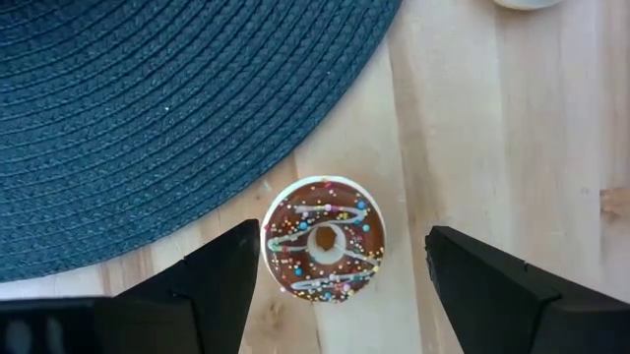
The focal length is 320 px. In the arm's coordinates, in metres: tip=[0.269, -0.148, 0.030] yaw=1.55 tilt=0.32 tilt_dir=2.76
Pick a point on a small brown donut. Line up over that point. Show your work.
Small brown donut: pixel (323, 239)
Spot straight below the gripper: (343, 232)
Gap right in the image ≈ -0.007 m
Gap up in the image ≈ -0.004 m
Image right, in the arm's axes = (cos(yaw), sin(yaw)) = (cos(1.55), sin(1.55)) = (0.021, 1.000)
Image up, in the arm's axes = (-sin(yaw), cos(yaw)) = (-1.000, 0.021)
Move = gap right × image right + gap up × image up = -0.007 × (0.021, 1.000) + (-0.004) × (-1.000, 0.021) = (0.004, -0.007) m
Goal = tip + move = (0.269, -0.148) + (0.004, -0.007) = (0.273, -0.155) m
Length of the move = √(0.004² + (-0.007)²) = 0.008 m
Lined up before moving (within 0.02 m)? 0.008 < 0.02, so yes
